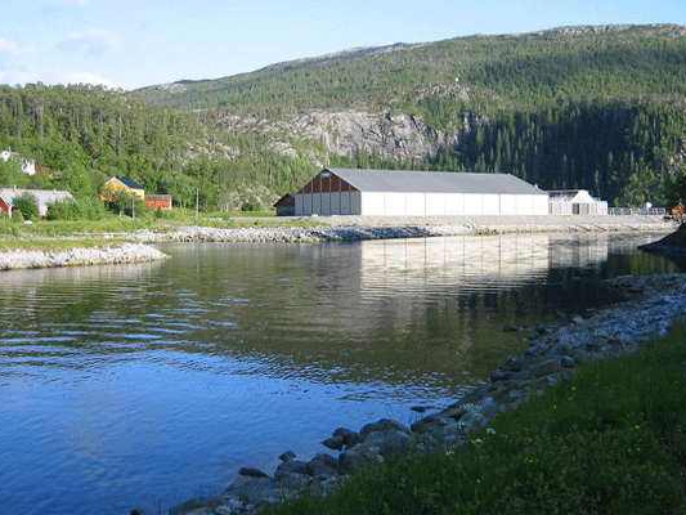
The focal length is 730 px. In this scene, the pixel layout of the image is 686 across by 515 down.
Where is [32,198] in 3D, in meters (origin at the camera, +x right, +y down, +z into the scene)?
(-29.64, -5.60, 69.51)

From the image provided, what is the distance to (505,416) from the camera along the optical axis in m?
8.67

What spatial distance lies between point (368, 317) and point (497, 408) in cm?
1254

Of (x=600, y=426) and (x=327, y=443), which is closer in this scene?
(x=600, y=426)

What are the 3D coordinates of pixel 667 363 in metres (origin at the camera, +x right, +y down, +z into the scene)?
(4.45, 1.46, 9.94)

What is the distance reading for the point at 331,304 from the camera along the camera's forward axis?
25143 mm

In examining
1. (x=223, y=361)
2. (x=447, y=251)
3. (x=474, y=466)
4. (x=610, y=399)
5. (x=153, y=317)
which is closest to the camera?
(x=474, y=466)

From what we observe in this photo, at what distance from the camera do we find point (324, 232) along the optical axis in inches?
2805

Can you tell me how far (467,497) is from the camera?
6089 mm

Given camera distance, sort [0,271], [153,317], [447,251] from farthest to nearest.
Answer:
[447,251]
[0,271]
[153,317]

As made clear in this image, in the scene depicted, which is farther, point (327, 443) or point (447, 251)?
point (447, 251)

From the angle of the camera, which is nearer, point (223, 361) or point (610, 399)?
point (610, 399)

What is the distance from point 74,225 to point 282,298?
38826 mm

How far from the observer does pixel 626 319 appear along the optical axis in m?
17.5

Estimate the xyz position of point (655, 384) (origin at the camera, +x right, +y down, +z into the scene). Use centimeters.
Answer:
(372, 151, 862)

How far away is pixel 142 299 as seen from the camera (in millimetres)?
26595

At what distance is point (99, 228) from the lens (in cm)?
6250

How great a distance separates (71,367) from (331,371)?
558 cm

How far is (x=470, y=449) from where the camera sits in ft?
24.3

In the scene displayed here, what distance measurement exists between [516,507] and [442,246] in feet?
176

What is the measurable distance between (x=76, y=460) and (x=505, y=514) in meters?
6.53

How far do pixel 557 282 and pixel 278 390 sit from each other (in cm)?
2104

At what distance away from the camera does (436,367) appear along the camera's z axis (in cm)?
1525
